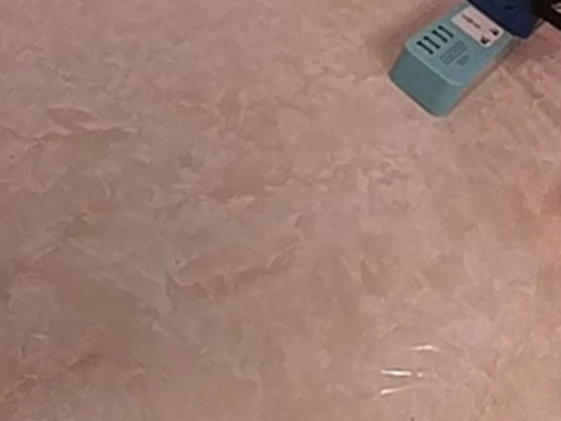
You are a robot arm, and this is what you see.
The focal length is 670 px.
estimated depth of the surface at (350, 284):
0.37 m.
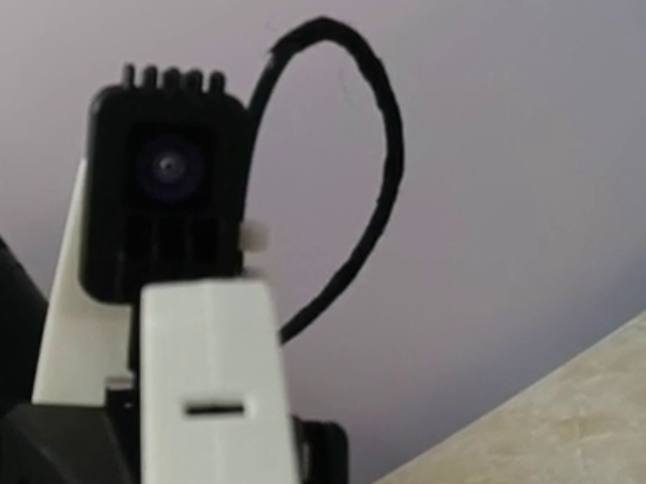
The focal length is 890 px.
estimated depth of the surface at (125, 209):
0.19 m.
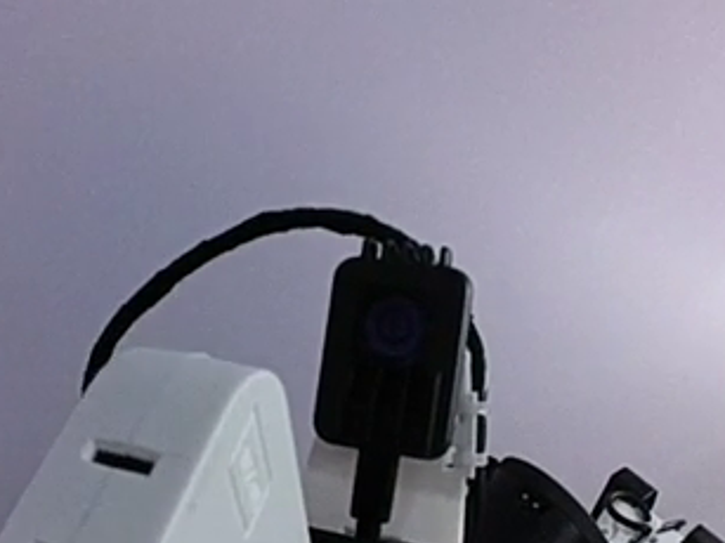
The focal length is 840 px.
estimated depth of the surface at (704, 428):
0.71 m.
